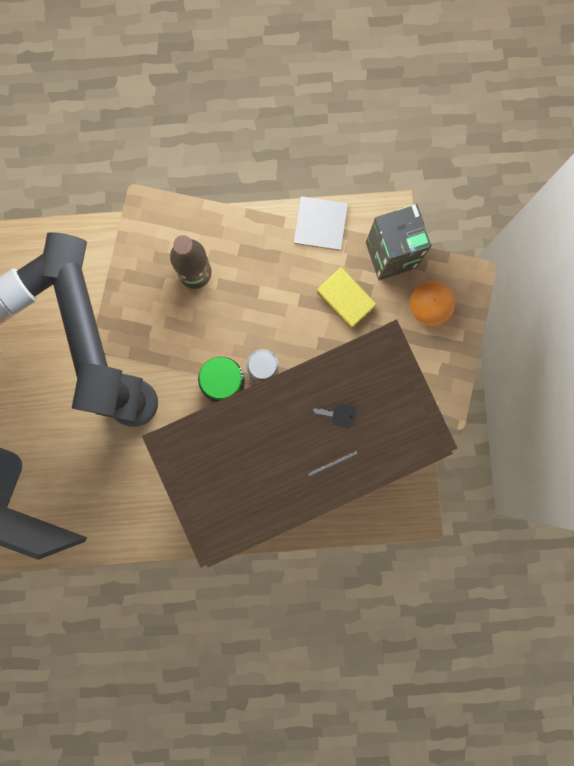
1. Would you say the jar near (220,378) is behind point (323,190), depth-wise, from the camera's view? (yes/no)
No.
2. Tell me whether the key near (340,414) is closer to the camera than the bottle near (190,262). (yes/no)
Yes.
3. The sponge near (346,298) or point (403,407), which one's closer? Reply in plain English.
That's point (403,407).
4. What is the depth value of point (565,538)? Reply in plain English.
Point (565,538) sits about 2.63 metres away.
